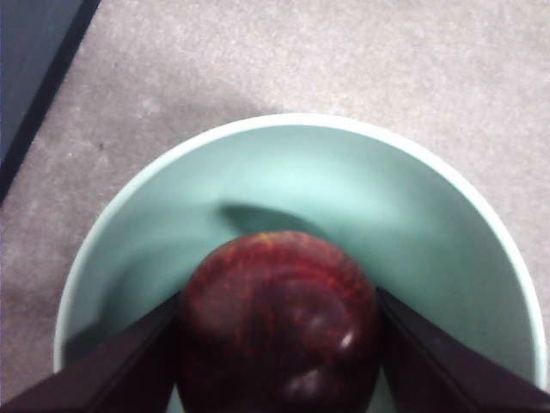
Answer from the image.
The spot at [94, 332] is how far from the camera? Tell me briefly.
Roughly 11.2 cm.
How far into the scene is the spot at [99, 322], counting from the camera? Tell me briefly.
Approximately 11.3 cm.
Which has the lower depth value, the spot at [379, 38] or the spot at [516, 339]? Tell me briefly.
The spot at [516, 339], I think.
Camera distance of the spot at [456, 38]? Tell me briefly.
16.4 cm.
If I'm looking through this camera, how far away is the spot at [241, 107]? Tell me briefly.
Somewhere near 16.3 cm.
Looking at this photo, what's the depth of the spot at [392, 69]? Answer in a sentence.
It's 16.3 cm away.
